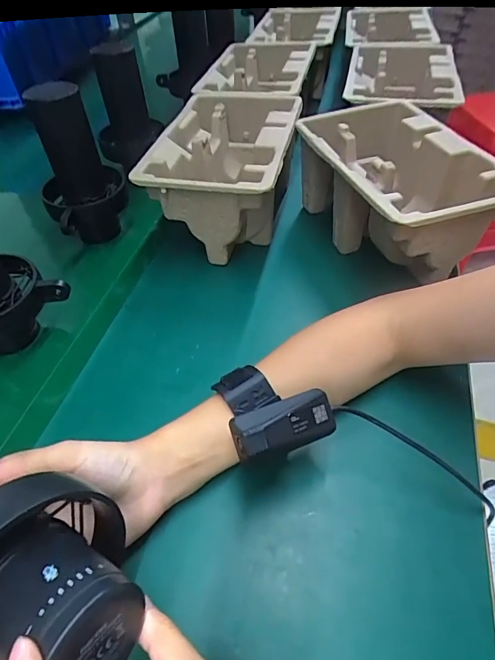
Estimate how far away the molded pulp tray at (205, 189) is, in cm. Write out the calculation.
Edge pixels: (214, 91), (214, 265)
Actual size: about 21.2 cm
Apparent size = 265 - 91 = 174 px
Focal length: about 420 px
Distance = focal length * actual size / apparent size = 420 * 21.2 / 174 = 51.2 cm
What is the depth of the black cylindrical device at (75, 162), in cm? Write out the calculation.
Edge pixels: (62, 80), (95, 244)
Actual size: about 19.3 cm
Apparent size = sqrt((95 - 62)^2 + (244 - 80)^2) = 167 px
Distance = focal length * actual size / apparent size = 420 * 19.3 / 167 = 48.5 cm
